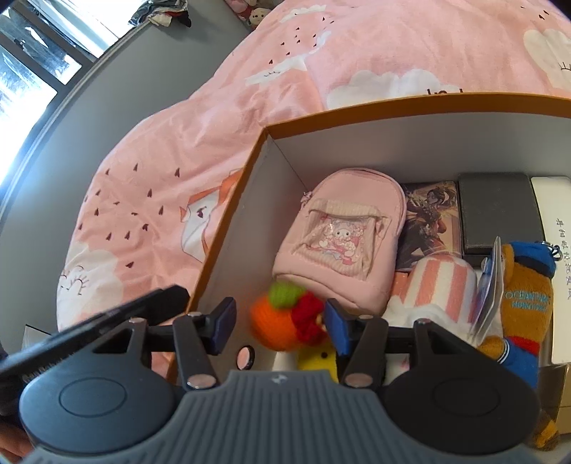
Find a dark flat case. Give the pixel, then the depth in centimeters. (500, 211), 16 cm
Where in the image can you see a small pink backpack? (339, 239)
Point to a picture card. (428, 221)
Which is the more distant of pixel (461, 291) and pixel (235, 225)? I think pixel (235, 225).
